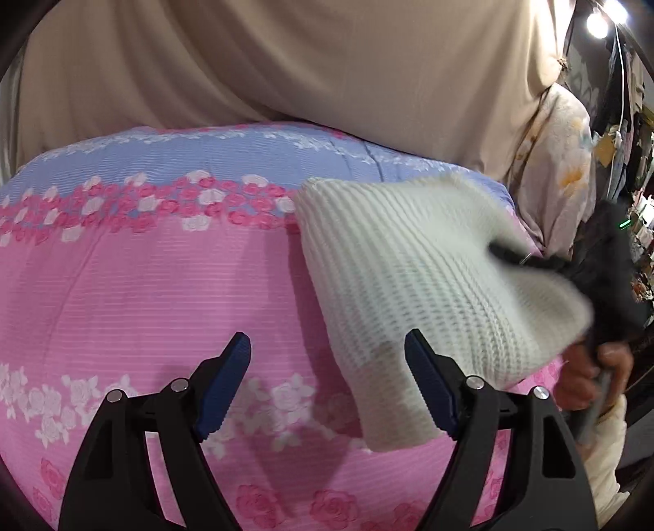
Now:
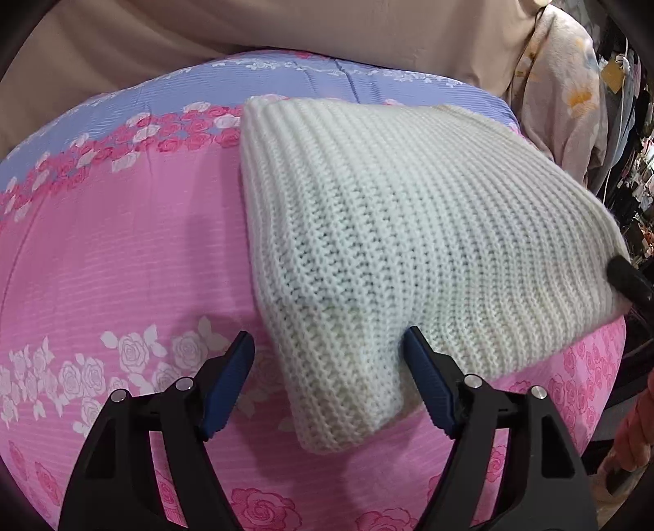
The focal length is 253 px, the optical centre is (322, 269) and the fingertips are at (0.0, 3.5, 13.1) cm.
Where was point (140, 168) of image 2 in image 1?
[214, 235]
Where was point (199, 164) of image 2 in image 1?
[270, 244]
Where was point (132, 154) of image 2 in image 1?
[202, 217]
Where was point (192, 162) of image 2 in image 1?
[263, 241]
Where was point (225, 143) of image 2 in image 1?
[289, 228]
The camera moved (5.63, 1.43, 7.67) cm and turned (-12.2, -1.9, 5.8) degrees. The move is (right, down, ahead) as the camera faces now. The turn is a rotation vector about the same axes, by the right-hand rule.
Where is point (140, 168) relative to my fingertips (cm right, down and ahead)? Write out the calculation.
Same point in image 1: (214, 235)
Lens distortion: too large to triangulate
Depth ≈ 18.2 cm
Right of the camera ≈ -17.5 cm
Down from the camera ≈ -9.6 cm
Offset = (right, down, depth) − fingertips = (-17.5, -9.6, 18.2) − (0.0, 3.5, 13.1) = (-17.5, -13.1, 5.1) cm
Between the fingers? no
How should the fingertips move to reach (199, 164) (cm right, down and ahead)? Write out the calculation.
Same point in image 1: (270, 244)
Lens distortion: too large to triangulate
Depth ≈ 19.4 cm
Right of the camera ≈ -11.1 cm
Down from the camera ≈ -9.4 cm
Offset = (right, down, depth) − fingertips = (-11.1, -9.4, 19.4) − (0.0, 3.5, 13.1) = (-11.1, -12.9, 6.3) cm
Between the fingers? no
